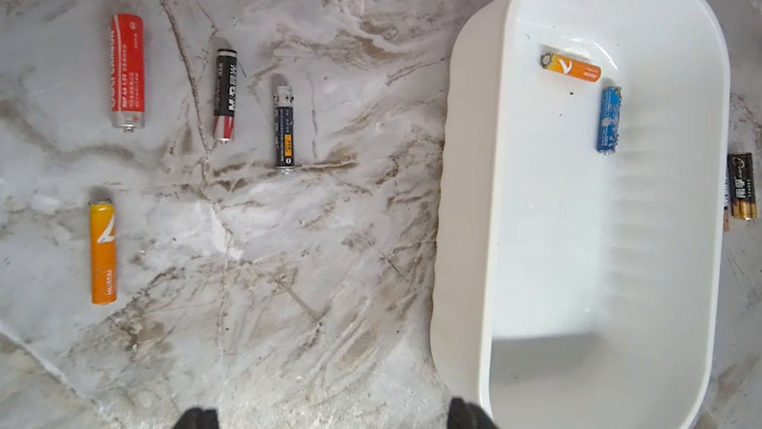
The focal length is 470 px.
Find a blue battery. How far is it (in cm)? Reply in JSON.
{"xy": [610, 111], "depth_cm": 30.9}
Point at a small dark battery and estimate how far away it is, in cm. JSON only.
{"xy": [226, 59], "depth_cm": 22.9}
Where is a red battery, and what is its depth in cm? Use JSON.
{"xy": [129, 28], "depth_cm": 21.0}
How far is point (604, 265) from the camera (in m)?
0.321
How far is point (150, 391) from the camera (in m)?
0.226
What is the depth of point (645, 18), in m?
0.270
